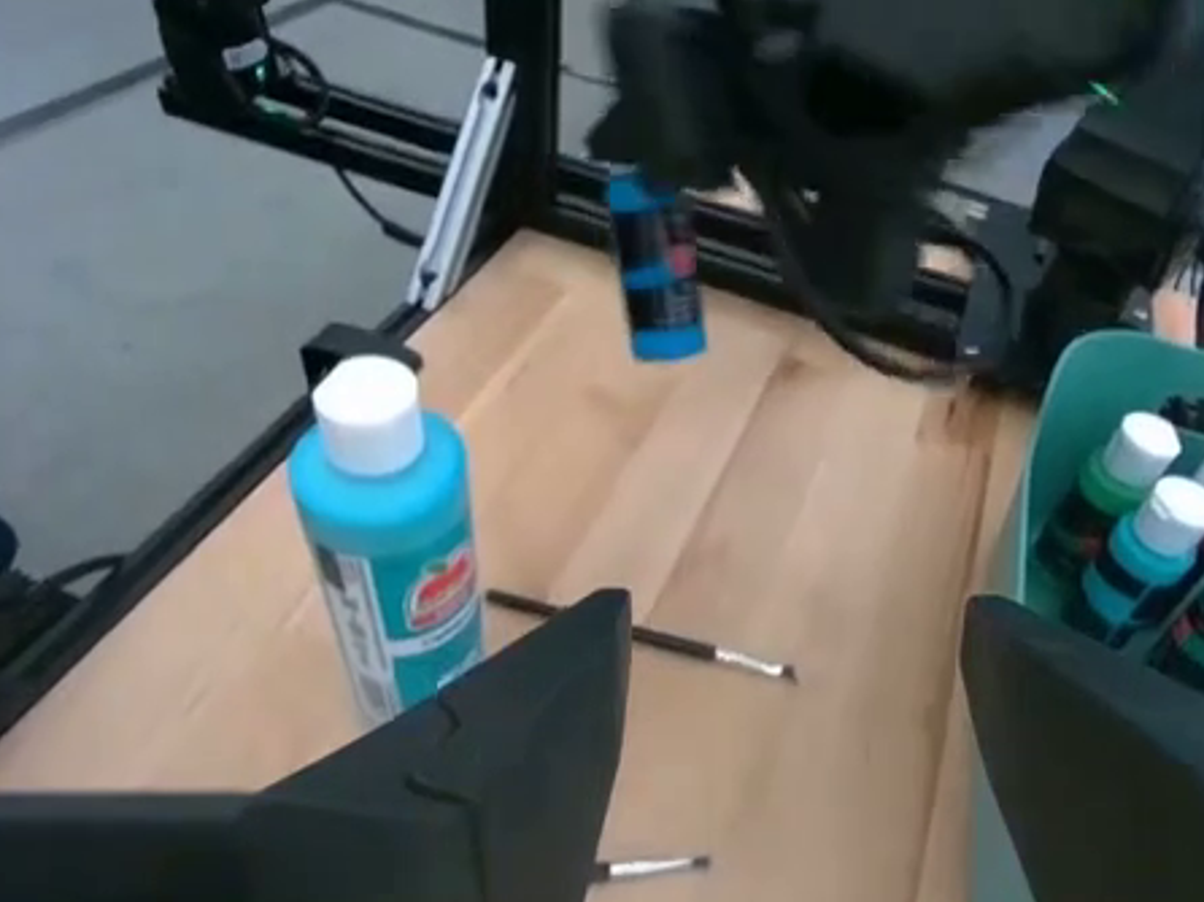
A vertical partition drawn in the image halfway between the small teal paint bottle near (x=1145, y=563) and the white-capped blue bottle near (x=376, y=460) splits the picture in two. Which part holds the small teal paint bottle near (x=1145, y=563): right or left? Right
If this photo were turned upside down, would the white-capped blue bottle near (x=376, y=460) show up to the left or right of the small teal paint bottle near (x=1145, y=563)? Right
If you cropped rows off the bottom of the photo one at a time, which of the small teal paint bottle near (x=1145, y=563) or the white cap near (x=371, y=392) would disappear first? The small teal paint bottle
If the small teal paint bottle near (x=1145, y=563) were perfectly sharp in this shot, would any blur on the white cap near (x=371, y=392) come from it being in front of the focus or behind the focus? In front of the focus
